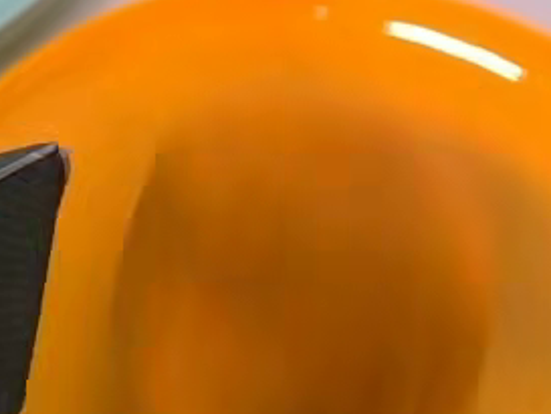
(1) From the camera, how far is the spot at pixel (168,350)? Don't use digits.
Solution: Seventeen centimetres
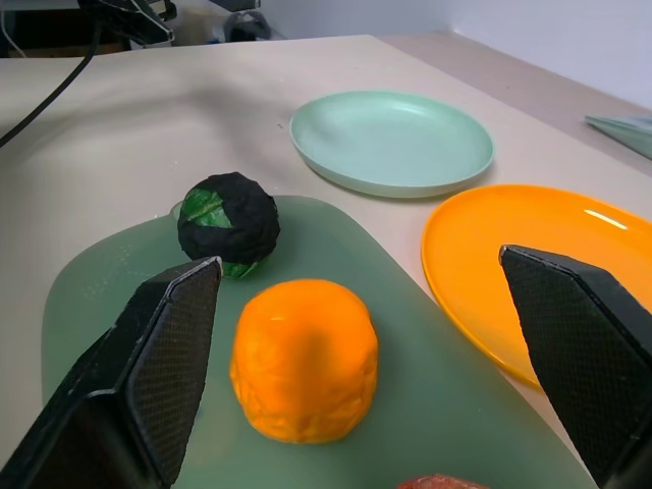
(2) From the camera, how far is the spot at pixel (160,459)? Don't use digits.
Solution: Six centimetres
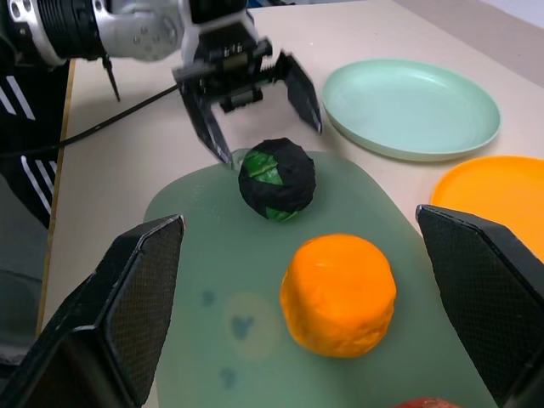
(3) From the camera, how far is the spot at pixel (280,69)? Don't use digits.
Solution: Twenty-nine centimetres
